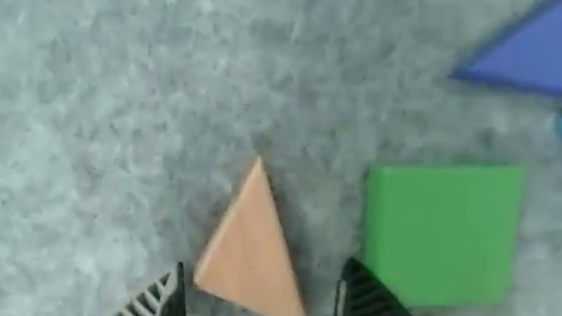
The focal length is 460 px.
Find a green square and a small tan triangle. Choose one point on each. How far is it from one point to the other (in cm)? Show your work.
Green square: pixel (441, 233), depth ≈ 11.2 cm
Small tan triangle: pixel (250, 254), depth ≈ 11.0 cm
Offset across the image ≈ 4.6 cm
Depth offset = 11.2 - 11.0 = 0.2 cm
Total distance = sqrt(offset across the image^2 + depth offset^2) = sqrt(4.6^2 + 0.2^2) = 4.6 cm
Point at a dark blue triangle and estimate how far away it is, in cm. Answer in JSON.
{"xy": [521, 53], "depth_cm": 10.3}
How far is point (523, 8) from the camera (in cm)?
11.0
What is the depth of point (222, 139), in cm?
11.3
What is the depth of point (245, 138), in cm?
11.3
